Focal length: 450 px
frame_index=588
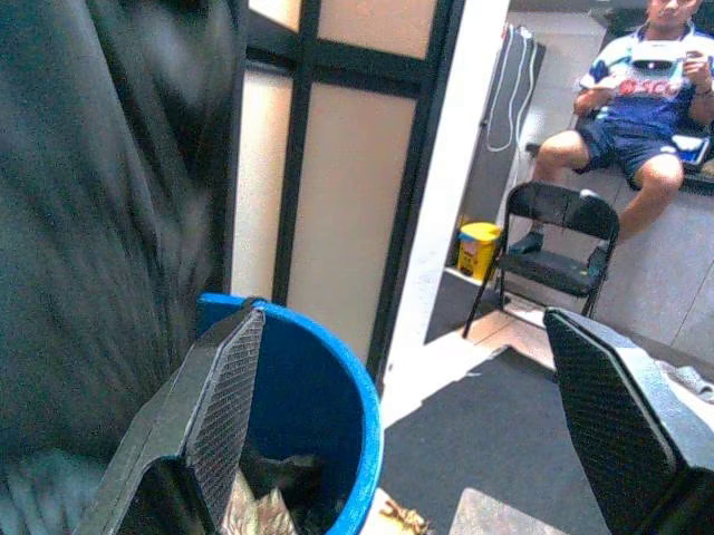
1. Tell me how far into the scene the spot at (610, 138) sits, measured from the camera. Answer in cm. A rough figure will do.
167 cm.
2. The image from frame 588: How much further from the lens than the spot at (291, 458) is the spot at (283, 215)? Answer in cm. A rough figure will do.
58 cm.
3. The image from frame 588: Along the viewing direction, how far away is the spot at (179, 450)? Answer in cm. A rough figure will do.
7 cm.
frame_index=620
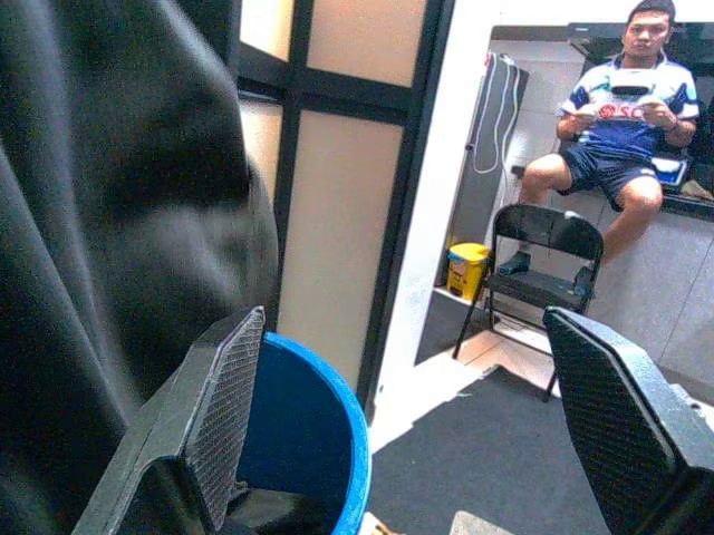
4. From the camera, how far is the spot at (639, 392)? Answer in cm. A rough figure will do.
8 cm.
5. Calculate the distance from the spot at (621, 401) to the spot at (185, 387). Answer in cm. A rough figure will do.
8 cm.
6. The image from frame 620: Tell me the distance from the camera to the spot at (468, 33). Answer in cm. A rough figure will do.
104 cm.
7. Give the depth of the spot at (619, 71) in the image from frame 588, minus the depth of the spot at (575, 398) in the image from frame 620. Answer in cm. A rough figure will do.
157 cm.
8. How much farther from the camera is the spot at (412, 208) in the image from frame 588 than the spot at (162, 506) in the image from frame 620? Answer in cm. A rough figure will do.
103 cm.
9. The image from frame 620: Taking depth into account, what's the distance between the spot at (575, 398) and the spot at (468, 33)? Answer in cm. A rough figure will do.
112 cm.
